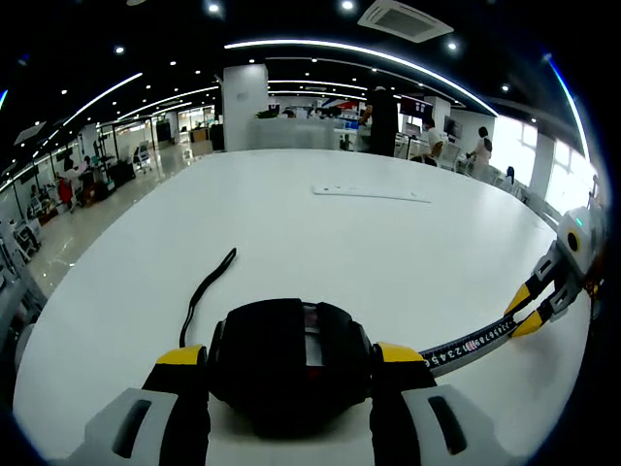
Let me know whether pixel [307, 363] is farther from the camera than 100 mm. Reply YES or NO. NO
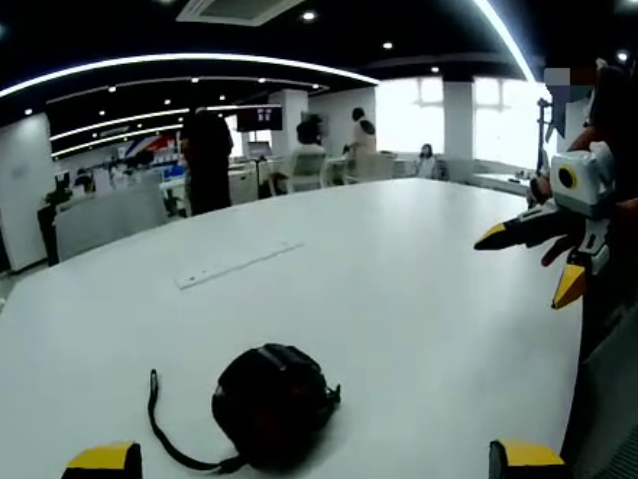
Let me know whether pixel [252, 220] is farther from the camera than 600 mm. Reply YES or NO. YES
